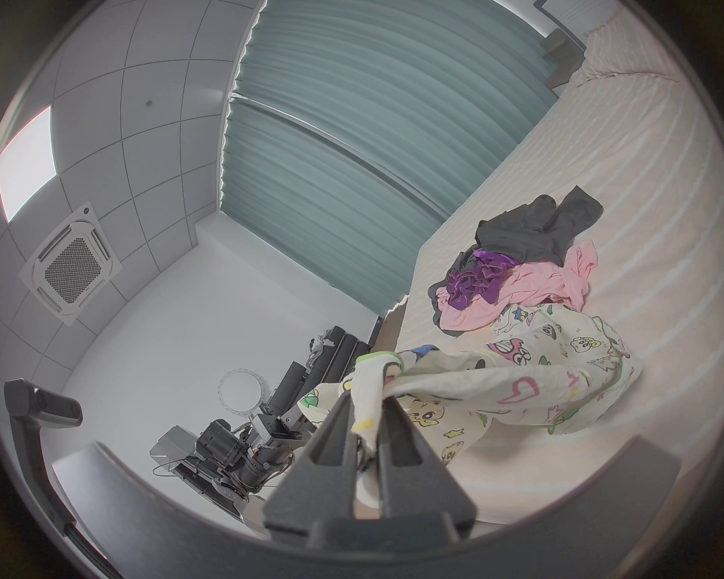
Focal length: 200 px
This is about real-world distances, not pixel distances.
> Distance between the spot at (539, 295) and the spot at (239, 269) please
286.6 cm
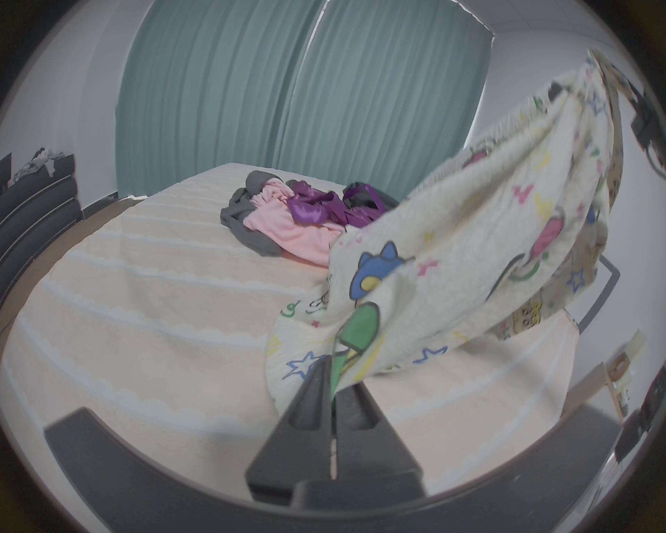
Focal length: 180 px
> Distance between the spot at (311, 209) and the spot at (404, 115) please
164.0 cm
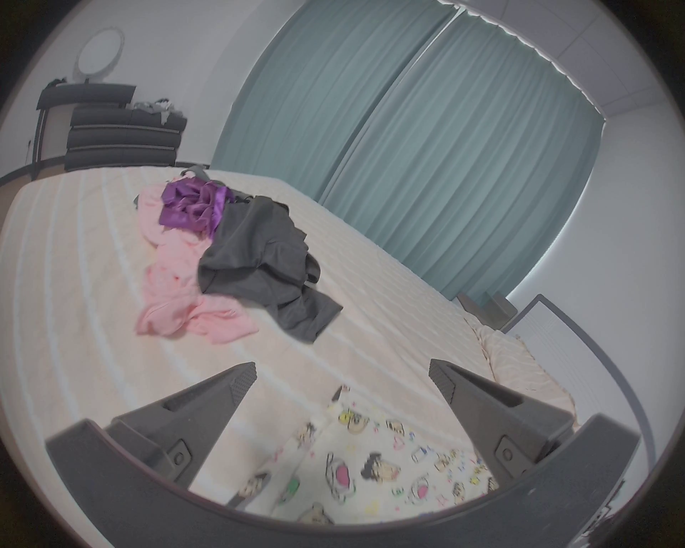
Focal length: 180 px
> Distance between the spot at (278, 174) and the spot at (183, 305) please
173.6 cm
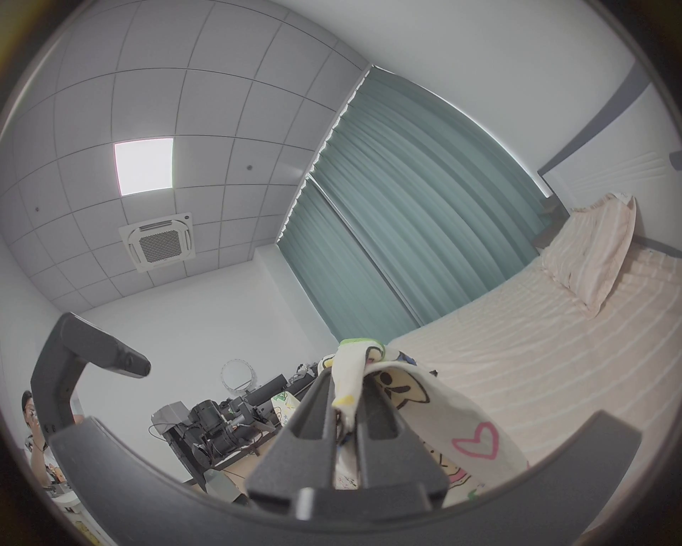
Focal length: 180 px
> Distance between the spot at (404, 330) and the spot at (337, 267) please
125.9 cm
